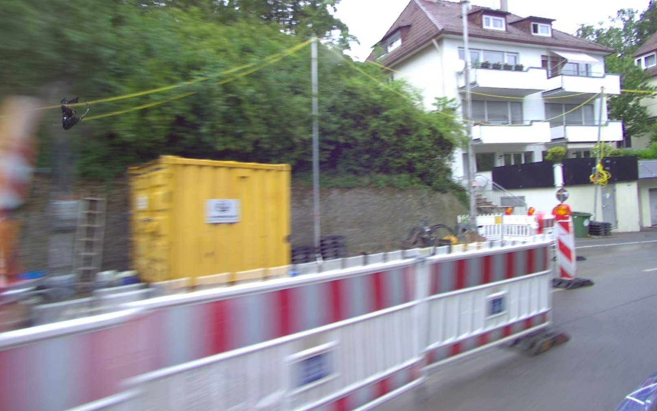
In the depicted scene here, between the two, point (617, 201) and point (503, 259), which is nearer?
point (503, 259)

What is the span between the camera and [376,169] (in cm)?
1376

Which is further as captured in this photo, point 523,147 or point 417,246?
point 523,147

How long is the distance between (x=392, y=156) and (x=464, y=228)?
328 cm

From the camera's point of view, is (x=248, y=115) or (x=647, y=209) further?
(x=647, y=209)

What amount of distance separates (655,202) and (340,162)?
20228 millimetres

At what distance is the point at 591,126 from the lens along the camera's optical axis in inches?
934

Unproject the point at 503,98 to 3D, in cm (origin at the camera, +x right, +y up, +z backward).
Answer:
(984, 576, -2297)

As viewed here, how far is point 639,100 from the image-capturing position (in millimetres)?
30130

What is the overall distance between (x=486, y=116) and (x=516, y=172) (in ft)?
14.1

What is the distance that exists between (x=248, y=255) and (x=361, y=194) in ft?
19.4

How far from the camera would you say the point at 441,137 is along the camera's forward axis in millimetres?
14837

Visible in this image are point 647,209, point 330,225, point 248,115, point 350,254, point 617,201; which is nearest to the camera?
point 248,115

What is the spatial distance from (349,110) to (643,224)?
19298 mm

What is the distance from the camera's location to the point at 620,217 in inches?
751

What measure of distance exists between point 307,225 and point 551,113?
2005 centimetres

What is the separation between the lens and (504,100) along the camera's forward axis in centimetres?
2300

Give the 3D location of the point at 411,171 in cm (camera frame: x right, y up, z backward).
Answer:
(294, 116, -1442)

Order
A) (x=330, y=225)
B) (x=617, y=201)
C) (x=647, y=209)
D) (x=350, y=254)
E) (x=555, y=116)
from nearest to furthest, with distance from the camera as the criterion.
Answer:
(x=350, y=254)
(x=330, y=225)
(x=617, y=201)
(x=647, y=209)
(x=555, y=116)

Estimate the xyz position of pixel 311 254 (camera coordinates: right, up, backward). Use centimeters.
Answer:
(-44, -122, -1063)

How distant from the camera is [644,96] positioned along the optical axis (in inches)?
1299

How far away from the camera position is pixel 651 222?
22.1 m

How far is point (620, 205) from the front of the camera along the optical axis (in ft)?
62.5
